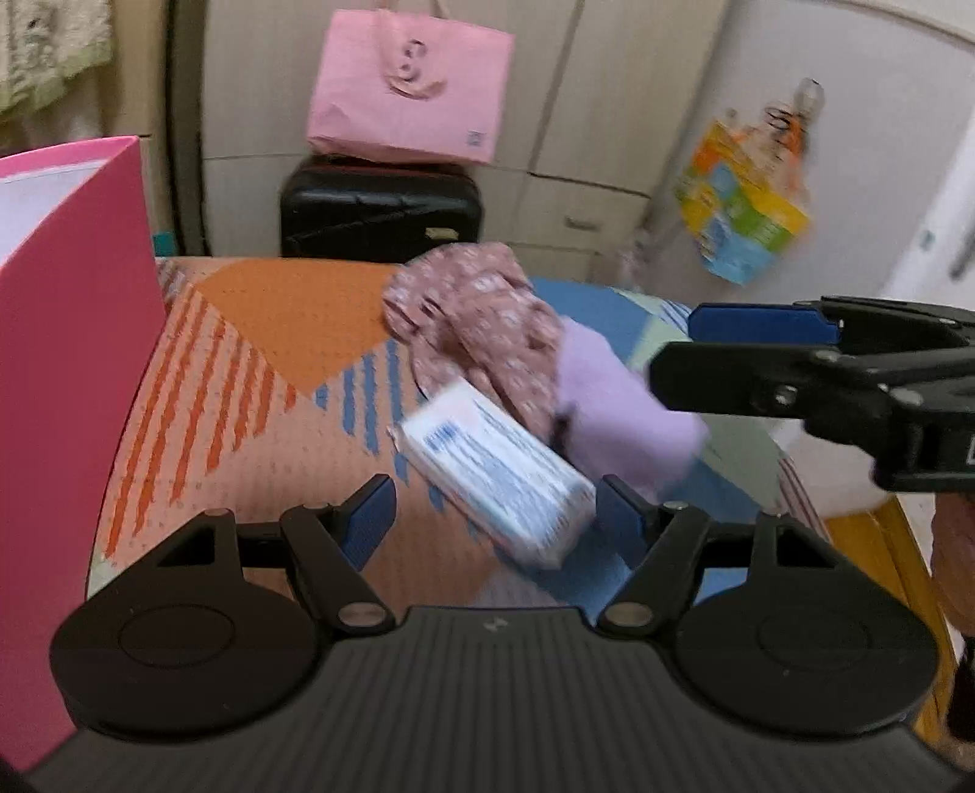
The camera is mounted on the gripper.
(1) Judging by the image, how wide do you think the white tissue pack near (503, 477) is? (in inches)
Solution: 1.7 in
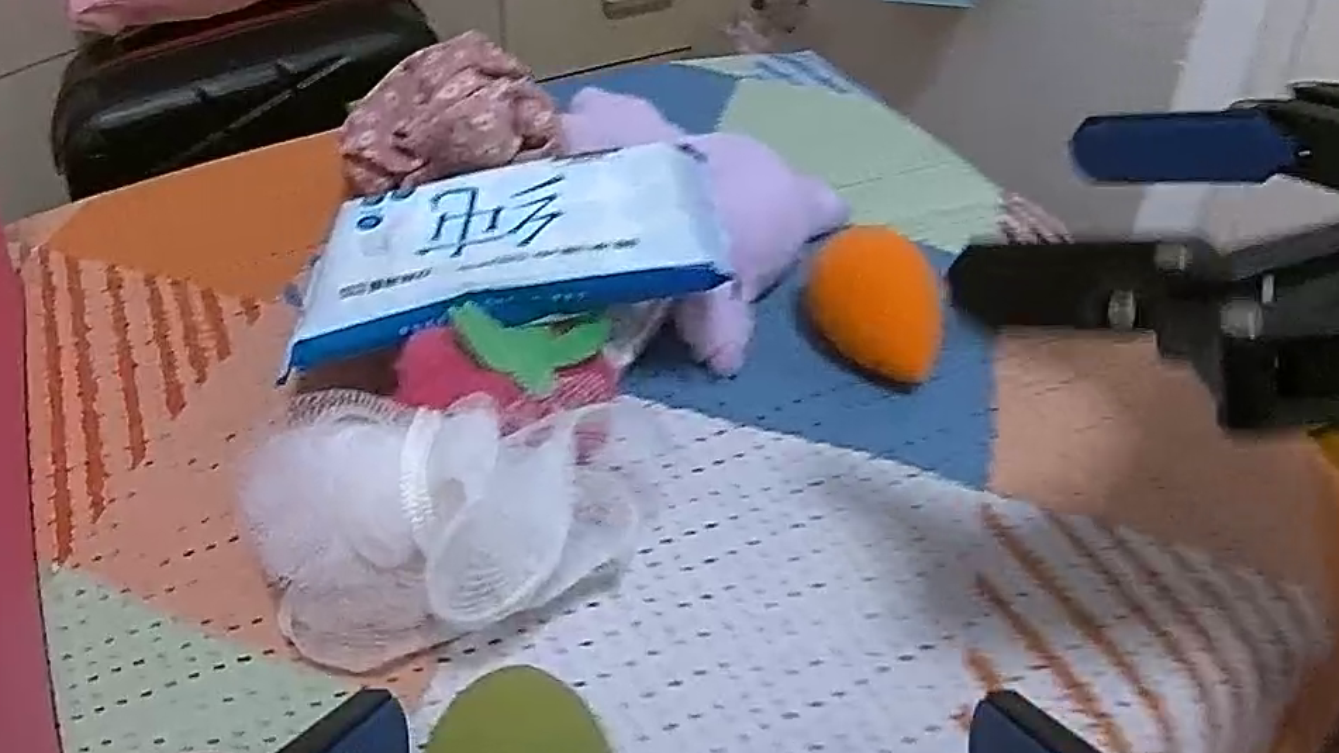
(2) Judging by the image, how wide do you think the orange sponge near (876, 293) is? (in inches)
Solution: 1.8 in
